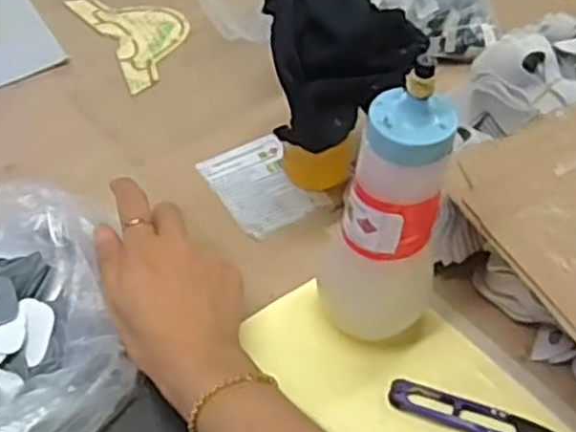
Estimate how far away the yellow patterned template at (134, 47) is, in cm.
75.0
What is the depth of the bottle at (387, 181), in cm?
45.6
